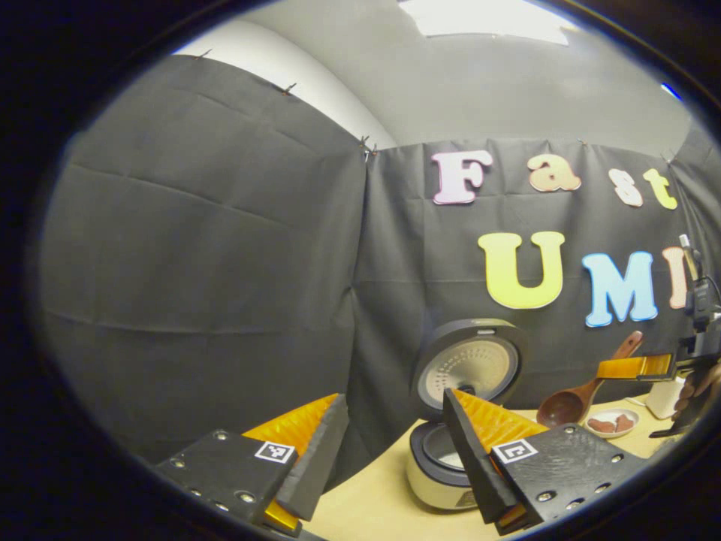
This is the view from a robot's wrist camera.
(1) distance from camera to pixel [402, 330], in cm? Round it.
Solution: Approximately 87 centimetres
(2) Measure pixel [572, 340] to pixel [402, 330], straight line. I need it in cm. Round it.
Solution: Approximately 65 centimetres
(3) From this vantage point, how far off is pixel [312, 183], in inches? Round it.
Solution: Approximately 36 inches
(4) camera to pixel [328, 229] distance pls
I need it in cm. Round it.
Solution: Approximately 96 centimetres
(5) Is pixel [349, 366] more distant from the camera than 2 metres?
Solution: No
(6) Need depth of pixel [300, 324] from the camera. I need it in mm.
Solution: Approximately 803 millimetres
